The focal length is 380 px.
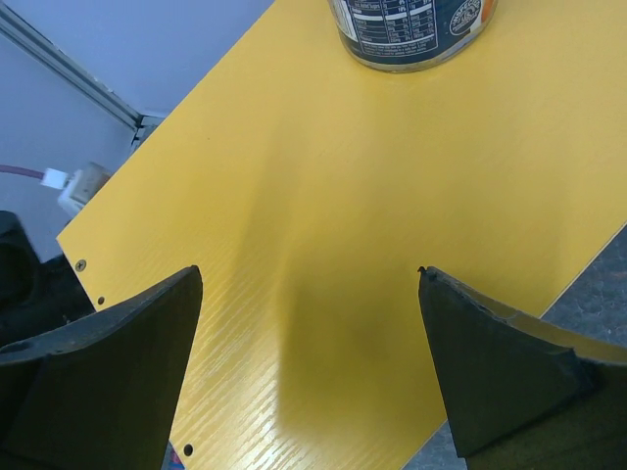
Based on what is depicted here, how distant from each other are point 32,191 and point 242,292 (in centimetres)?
68.9

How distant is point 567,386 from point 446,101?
0.511 feet

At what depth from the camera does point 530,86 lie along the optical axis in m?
0.174

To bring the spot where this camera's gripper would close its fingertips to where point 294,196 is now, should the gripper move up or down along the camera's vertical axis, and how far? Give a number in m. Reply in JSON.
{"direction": "up", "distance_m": 0.038}

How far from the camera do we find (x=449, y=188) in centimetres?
17.2

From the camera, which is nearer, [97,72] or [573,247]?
[573,247]

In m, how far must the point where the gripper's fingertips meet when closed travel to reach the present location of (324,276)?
0.031

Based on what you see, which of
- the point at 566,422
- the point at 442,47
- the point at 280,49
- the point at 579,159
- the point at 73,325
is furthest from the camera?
the point at 280,49

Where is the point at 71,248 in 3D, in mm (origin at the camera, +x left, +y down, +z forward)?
(157, 8, 245)

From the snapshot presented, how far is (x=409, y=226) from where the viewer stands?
173 millimetres

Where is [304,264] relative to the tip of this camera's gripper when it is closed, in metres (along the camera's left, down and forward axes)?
(0.003, -0.003, 0.036)

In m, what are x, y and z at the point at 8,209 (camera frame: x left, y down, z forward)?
(0.527, -0.047, 0.653)

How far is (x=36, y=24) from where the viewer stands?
0.612 metres

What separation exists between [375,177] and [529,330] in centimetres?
11.4

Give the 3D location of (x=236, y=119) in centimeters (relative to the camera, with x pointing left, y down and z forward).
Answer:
(4.6, -7.0, 23.0)

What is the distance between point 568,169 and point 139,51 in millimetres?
632

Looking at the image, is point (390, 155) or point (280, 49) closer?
point (390, 155)

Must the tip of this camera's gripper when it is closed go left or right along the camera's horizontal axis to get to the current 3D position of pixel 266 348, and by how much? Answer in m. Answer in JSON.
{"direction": "left", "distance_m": 0.020}

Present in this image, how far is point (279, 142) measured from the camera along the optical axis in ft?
0.701

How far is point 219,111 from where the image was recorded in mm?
237

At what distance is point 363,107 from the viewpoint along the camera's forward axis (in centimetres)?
20.2

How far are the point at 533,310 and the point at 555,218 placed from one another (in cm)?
3.9

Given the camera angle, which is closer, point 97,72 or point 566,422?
point 566,422

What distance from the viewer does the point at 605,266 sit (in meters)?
0.437

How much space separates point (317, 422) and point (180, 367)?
6.6 cm

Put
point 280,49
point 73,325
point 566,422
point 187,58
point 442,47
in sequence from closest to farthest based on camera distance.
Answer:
point 566,422 → point 73,325 → point 442,47 → point 280,49 → point 187,58

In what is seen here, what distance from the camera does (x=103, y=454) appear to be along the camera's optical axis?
8.3 cm
